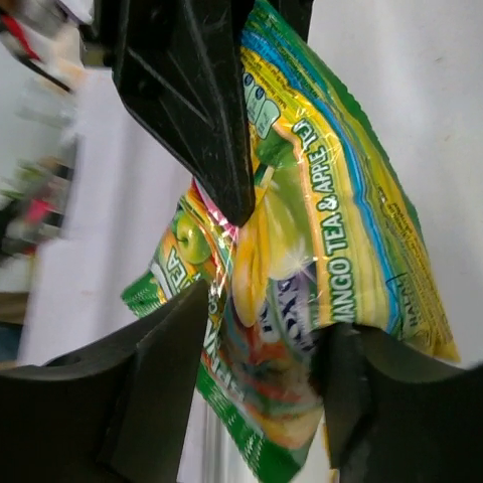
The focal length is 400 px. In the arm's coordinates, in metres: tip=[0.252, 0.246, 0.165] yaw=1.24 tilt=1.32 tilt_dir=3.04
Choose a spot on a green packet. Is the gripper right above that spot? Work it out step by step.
Green packet: at (329, 252)
Spot straight below the gripper: (260, 291)
Gap right in the image ~ 0.046 m
Gap up in the image ~ -0.001 m
Image right, in the arm's axes = (cos(yaw), sin(yaw)) = (cos(1.24), sin(1.24)) = (0.325, 0.946)
Image up, in the arm's axes = (-sin(yaw), cos(yaw)) = (-0.946, 0.325)
Move = gap right * image right + gap up * image up = 0.046 * (0.325, 0.946) + (-0.001) * (-0.946, 0.325) = (0.016, 0.043) m
New position = tip + move = (0.252, 0.246) + (0.016, 0.043) = (0.268, 0.289) m
Length of the move = sqrt(0.016**2 + 0.043**2) = 0.046 m
Lined up (within 0.02 m)? 0.046 >= 0.02, so no
